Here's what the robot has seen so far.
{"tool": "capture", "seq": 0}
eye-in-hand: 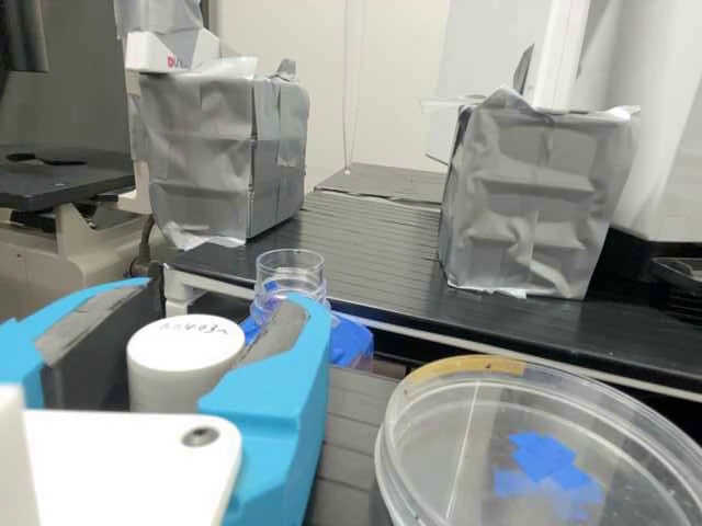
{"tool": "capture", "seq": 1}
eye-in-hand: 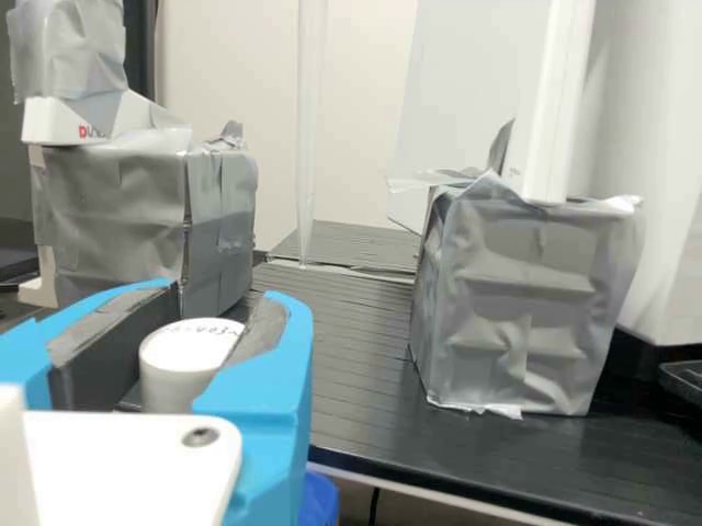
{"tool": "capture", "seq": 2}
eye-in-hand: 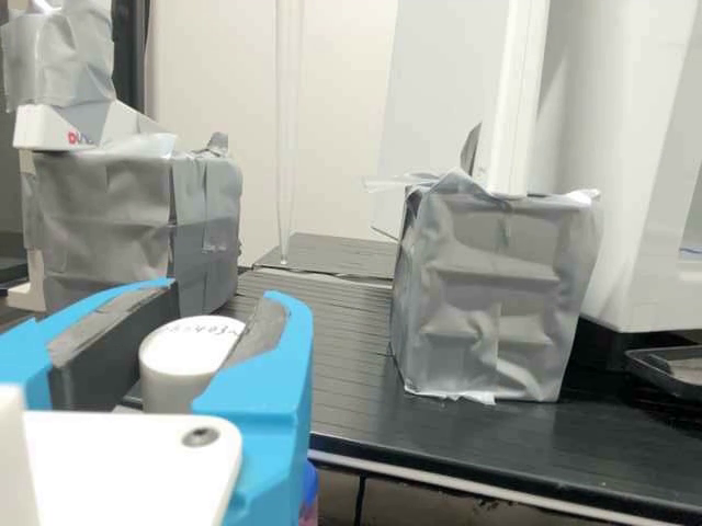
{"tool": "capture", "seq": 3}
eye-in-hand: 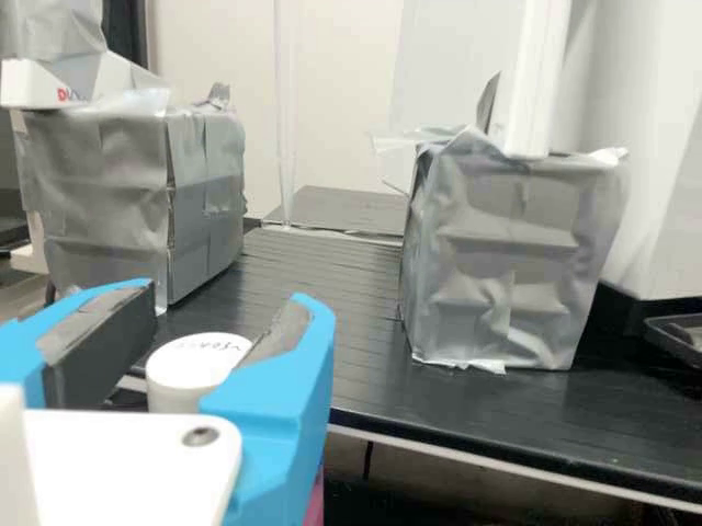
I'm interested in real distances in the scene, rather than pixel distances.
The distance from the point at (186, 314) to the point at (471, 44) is 0.276 m.
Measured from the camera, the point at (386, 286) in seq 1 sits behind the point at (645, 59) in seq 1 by 0.172 m.
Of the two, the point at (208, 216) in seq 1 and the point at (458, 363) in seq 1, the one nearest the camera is the point at (458, 363) in seq 1.
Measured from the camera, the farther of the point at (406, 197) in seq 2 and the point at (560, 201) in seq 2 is the point at (406, 197) in seq 2.
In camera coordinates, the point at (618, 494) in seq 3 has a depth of 0.200 m.
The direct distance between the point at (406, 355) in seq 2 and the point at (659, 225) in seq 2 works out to 0.157 m.
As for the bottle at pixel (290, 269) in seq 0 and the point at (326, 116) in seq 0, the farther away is the point at (326, 116) in seq 0.
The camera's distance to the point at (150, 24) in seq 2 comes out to 1.102 m.
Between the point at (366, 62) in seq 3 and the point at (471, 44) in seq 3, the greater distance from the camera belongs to the point at (366, 62) in seq 3.
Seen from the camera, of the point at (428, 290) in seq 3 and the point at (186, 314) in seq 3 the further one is the point at (186, 314) in seq 3.
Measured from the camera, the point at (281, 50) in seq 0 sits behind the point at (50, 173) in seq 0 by 0.726 m.
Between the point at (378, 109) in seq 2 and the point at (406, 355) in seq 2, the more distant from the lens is the point at (378, 109) in seq 2.
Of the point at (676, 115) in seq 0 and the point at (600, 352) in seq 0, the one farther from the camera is the point at (676, 115) in seq 0.
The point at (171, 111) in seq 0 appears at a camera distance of 0.347 m.
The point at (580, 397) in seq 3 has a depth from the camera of 0.245 m.
